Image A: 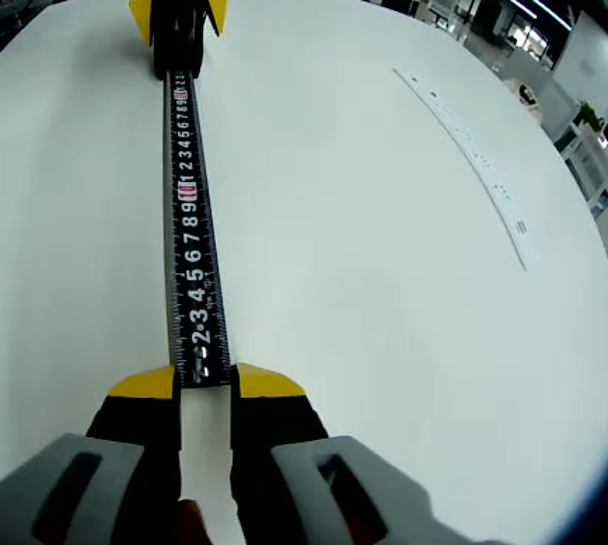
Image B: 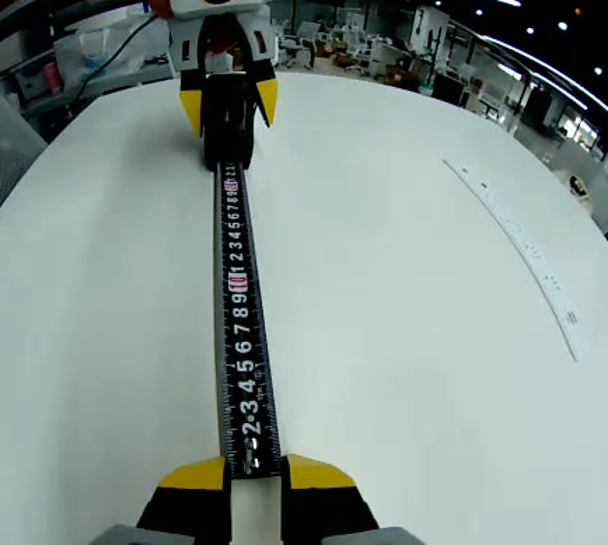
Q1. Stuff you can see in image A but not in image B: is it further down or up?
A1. Down

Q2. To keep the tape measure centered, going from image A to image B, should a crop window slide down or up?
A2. Down

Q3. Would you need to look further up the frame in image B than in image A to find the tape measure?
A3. No

